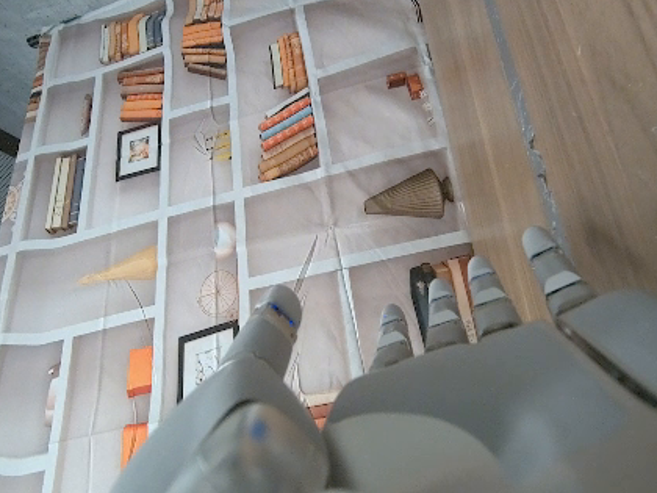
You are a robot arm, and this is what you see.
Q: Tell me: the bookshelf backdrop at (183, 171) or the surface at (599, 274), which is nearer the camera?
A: The surface at (599, 274), by the look of it.
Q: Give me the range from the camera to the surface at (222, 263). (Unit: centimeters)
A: I'd estimate 55.5 centimeters.
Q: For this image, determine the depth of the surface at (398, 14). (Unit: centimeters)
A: That's 62.2 centimeters.
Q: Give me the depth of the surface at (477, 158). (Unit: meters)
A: 0.369 meters, roughly.
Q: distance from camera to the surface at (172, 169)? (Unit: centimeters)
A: 64.9 centimeters or so.
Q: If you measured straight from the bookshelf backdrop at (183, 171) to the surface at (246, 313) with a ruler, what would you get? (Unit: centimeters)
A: ~27.4 centimeters
